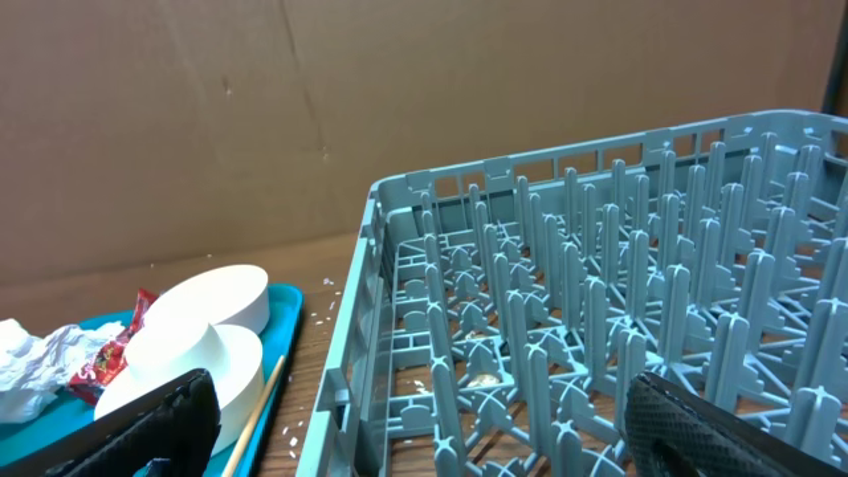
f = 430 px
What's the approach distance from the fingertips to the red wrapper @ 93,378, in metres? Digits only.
0.221
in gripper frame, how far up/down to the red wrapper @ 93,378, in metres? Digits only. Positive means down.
0.204
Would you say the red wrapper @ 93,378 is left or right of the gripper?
left
